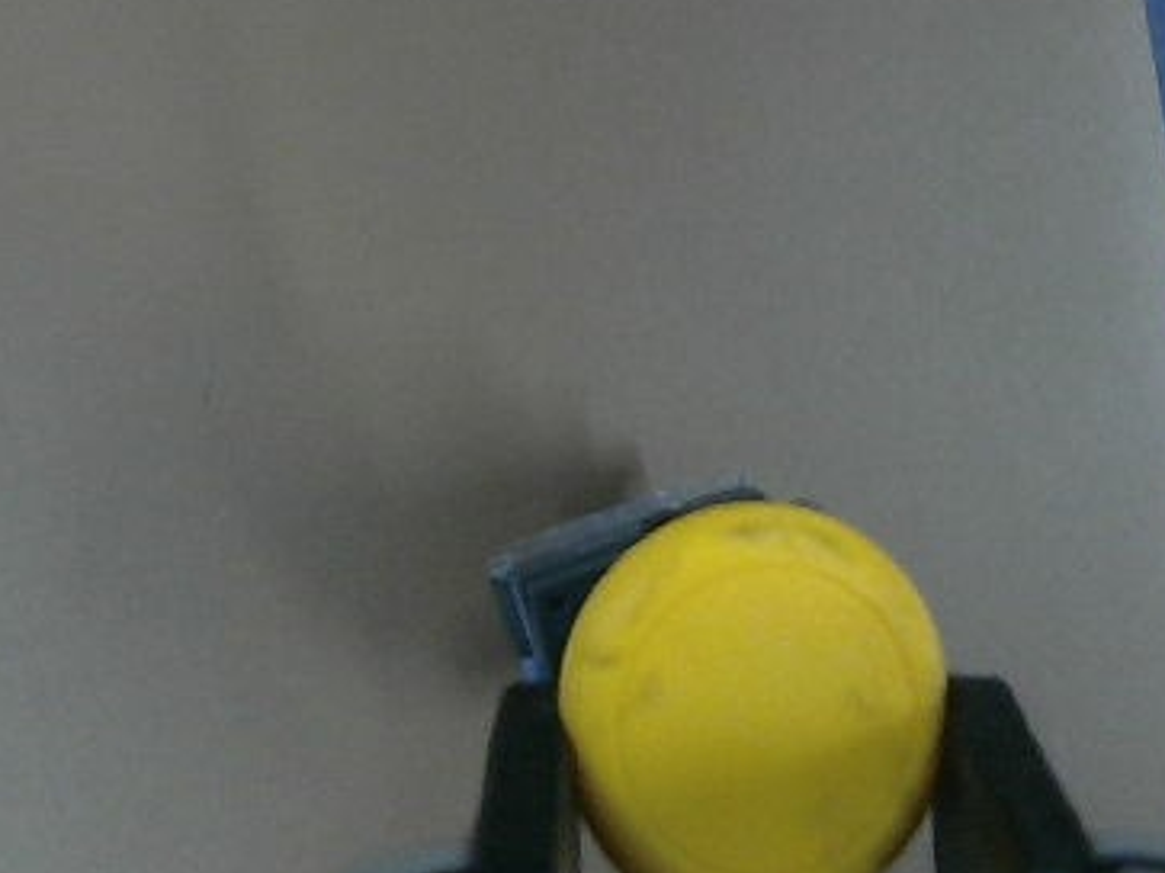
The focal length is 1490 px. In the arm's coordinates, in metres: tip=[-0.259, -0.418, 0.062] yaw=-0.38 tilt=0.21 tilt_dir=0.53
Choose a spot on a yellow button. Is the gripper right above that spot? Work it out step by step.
Yellow button: at (752, 685)
Where the gripper would land: (751, 771)
Offset right in the picture ≈ -0.002 m
Offset up in the picture ≈ 0.012 m
Picture right, in the arm's axes = (cos(yaw), sin(yaw)) = (cos(-0.38), sin(-0.38)) = (0.929, -0.371)
Picture up, in the arm's axes = (-sin(yaw), cos(yaw)) = (0.371, 0.929)
Move = offset right * picture right + offset up * picture up = -0.002 * (0.929, -0.371) + 0.012 * (0.371, 0.929) = (0.003, 0.012) m
Goal = tip + move = (-0.259, -0.418) + (0.003, 0.012) = (-0.256, -0.406) m
Distance to move = sqrt(0.003^2 + 0.012^2) = 0.012 m
Lined up (within 0.02 m)? 0.012 < 0.02, so yes
